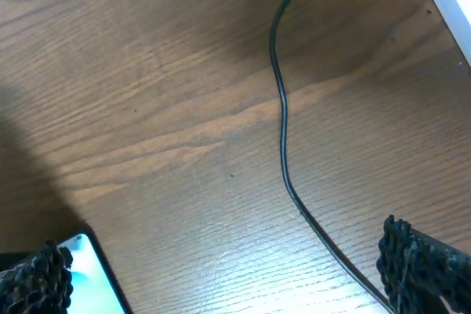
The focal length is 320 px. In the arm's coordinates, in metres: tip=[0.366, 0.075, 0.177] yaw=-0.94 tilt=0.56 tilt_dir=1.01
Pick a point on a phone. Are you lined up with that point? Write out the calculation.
Phone: at (99, 306)
Going straight down, the gripper lands at: (262, 207)
Offset right in the picture ~ -0.156 m
Offset up in the picture ~ -0.099 m
Picture right, in the arm's axes = (cos(yaw), sin(yaw)) = (cos(-0.94), sin(-0.94)) = (0.590, -0.808)
Picture up, in the arm's axes = (-sin(yaw), cos(yaw)) = (0.808, 0.590)
Move = offset right * picture right + offset up * picture up = -0.156 * (0.590, -0.808) + (-0.099) * (0.808, 0.590) = (-0.172, 0.068) m
Goal = tip + move = (0.366, 0.075) + (-0.172, 0.068) = (0.194, 0.143) m
Length of the move = sqrt((-0.172)**2 + 0.068**2) = 0.185 m
Lined up (within 0.02 m)? 0.185 >= 0.02, so no
